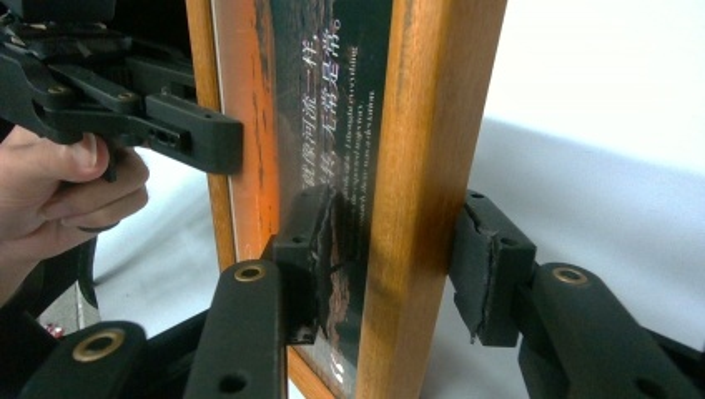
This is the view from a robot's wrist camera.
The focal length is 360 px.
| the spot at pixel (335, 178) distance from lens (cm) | 9.1 |
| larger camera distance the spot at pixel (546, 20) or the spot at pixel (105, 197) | spot at pixel (546, 20) |
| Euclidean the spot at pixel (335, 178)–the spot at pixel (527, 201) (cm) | 12.9 |
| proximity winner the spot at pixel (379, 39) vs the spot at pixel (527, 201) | spot at pixel (379, 39) |
